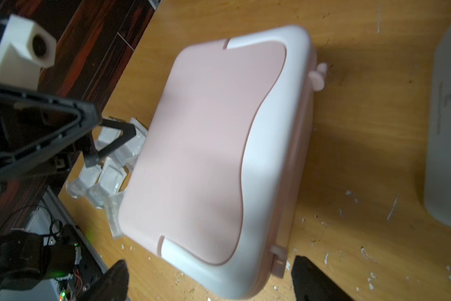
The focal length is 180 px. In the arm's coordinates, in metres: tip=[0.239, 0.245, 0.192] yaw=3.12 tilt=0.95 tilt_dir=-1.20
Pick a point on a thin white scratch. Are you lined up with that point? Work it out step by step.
Thin white scratch: pixel (389, 215)
Where the gripper would land if lowered vertically: (236, 262)
Error right in the image ≈ 0.130 m
Error up in the image ≈ 0.042 m
Image right, in the arm's axes = (cos(yaw), sin(yaw)) = (cos(3.12), sin(3.12)) = (-1.000, 0.022)
Image up, in the arm's axes = (-sin(yaw), cos(yaw)) = (-0.022, -1.000)
Move = error right × image right + error up × image up = 0.130 × (-1.000, 0.022) + 0.042 × (-0.022, -1.000) = (-0.131, -0.039) m
New position = tip + move = (0.239, 0.245) + (-0.131, -0.039) = (0.108, 0.206) m
Distance to move = √((-0.131)² + (-0.039)²) = 0.137 m
Lined up (within 0.02 m)? 0.137 ≥ 0.02, so no
